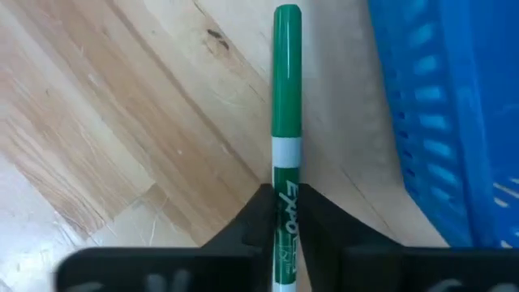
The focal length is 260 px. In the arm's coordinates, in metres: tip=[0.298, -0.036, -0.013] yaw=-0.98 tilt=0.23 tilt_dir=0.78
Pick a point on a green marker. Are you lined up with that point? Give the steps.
Green marker: at (285, 122)
Spot straight below the gripper: (285, 191)
Error right in the picture ≈ -0.001 m
Error up in the picture ≈ 0.029 m
Picture right, in the arm's axes = (cos(yaw), sin(yaw)) = (cos(-0.98), sin(-0.98)) = (0.557, -0.830)
Picture up, in the arm's axes = (-sin(yaw), cos(yaw)) = (0.830, 0.557)
Move = error right * picture right + error up * picture up = -0.001 * (0.557, -0.830) + 0.029 * (0.830, 0.557) = (0.024, 0.017) m
Goal = tip + move = (0.298, -0.036) + (0.024, 0.017) = (0.322, -0.019) m
Distance to move = sqrt(0.024^2 + 0.017^2) = 0.029 m
Lined up (within 0.02 m)? 0.029 >= 0.02, so no
